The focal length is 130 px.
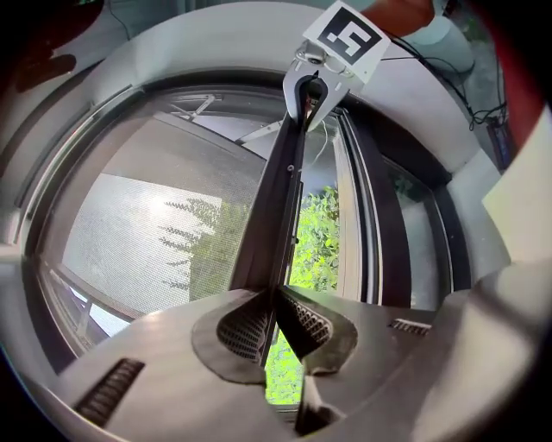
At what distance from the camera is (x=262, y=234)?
0.11 metres

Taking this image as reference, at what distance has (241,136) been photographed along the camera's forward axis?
1.499 feet

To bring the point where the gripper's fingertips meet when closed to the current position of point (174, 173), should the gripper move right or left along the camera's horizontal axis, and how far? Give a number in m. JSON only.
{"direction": "left", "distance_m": 0.345}

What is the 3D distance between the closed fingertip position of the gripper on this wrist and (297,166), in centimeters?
12.6

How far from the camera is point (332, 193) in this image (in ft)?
1.74

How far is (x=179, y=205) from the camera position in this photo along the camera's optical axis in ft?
1.15

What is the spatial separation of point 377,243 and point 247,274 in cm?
14.3

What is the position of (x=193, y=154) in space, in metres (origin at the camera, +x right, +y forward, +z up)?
(-0.305, 0.417, 0.252)

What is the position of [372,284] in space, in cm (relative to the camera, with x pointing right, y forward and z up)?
(10.6, 11.2, -6.8)

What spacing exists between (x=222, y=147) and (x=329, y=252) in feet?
1.99

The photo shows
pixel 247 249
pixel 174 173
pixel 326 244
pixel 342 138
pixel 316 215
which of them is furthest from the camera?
pixel 316 215

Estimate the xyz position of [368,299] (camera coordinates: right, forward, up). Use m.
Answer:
(0.101, 0.108, -0.084)

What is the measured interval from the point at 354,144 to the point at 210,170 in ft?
1.50

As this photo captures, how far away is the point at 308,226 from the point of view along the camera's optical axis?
2.138 ft

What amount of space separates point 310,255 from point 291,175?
1.646ft

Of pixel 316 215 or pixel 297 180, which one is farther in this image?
pixel 316 215

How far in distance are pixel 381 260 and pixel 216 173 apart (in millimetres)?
522

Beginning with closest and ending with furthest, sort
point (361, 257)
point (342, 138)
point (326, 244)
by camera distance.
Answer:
1. point (361, 257)
2. point (342, 138)
3. point (326, 244)

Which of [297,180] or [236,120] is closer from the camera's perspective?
[297,180]

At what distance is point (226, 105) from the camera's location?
345mm

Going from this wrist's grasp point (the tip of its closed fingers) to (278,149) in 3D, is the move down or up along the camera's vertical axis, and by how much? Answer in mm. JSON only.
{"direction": "up", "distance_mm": 141}

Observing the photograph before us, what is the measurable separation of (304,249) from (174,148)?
0.70m

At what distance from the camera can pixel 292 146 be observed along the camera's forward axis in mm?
155

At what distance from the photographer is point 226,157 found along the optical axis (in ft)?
1.60

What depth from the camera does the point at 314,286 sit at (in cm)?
47.6

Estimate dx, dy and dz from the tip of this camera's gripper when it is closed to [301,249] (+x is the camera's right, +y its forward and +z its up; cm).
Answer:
(13.0, 52.4, -9.1)

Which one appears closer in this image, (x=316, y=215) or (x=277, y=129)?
(x=277, y=129)
